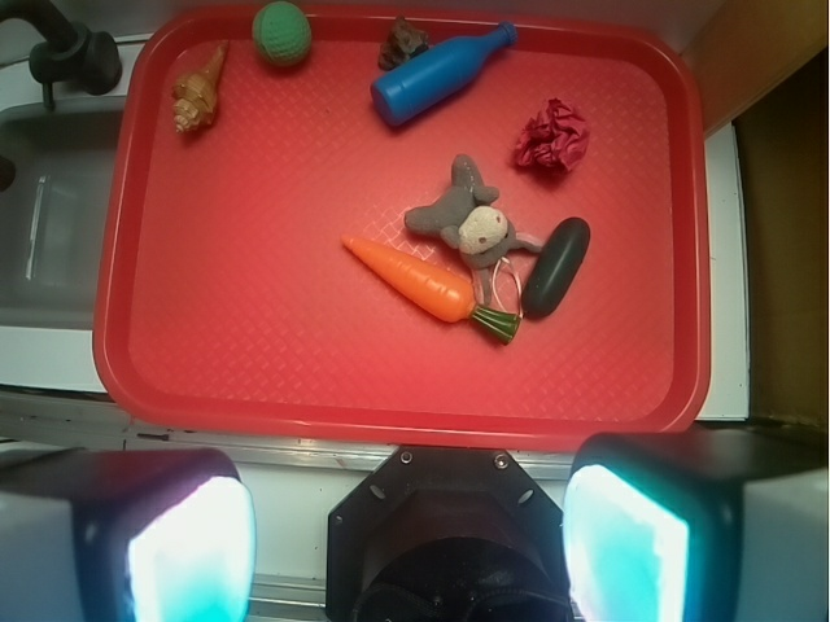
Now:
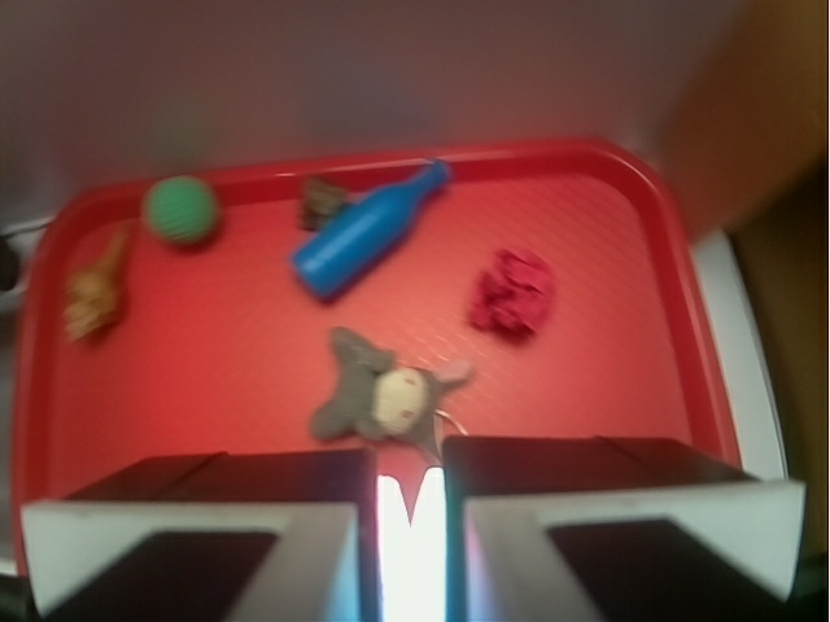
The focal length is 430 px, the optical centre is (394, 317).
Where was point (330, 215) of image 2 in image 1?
[411, 54]
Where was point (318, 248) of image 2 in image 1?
[400, 77]
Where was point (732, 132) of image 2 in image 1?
[748, 36]
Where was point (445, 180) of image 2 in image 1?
[510, 42]
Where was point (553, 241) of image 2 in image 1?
[591, 111]
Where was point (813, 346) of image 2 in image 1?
[787, 226]
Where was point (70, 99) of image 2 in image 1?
out of view
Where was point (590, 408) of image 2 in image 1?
[598, 247]
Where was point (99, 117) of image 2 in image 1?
out of view
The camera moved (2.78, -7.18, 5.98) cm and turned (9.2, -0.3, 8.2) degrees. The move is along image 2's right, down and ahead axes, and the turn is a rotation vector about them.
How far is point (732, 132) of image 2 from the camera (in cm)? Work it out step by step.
In image 1: (748, 36)
Lens distortion: too large to triangulate
Estimated depth ≈ 19.7 cm
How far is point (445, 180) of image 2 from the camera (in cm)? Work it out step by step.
In image 1: (510, 42)
Lens distortion: too large to triangulate
Estimated depth ≈ 26.2 cm
